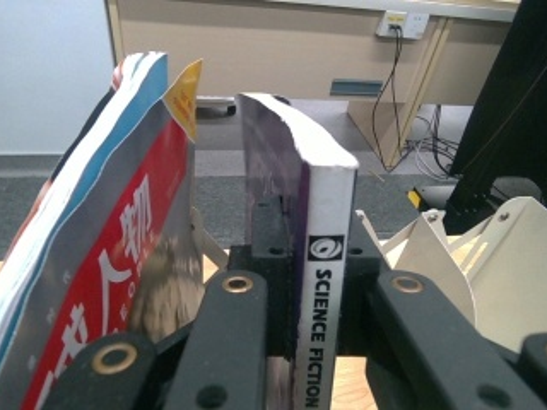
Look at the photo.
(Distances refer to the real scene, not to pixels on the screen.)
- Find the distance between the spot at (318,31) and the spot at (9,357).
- Roughly 144.3 cm in a straight line.
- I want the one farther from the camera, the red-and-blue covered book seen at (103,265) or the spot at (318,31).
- The spot at (318,31) is the farther one.
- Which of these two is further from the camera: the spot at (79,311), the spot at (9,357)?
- The spot at (79,311) is deeper.
